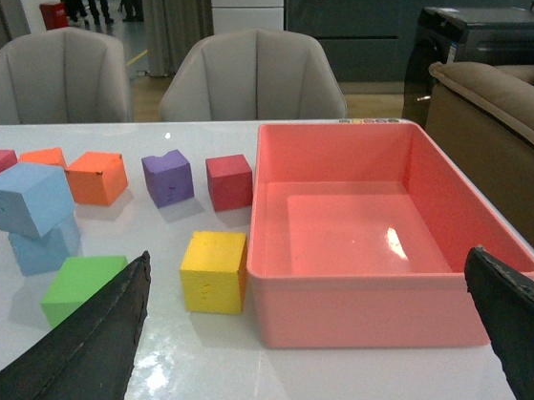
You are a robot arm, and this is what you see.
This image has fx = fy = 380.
Prompt: What planar move lines the claw up with the green block @ (x=81, y=276), no forward motion in inches?
Response: left 7.3 inches, down 7.9 inches

Prompt: How far does the TCP still need to travel forward to reach the level of the green block @ (x=81, y=276) in inches?
Response: 7.7 inches

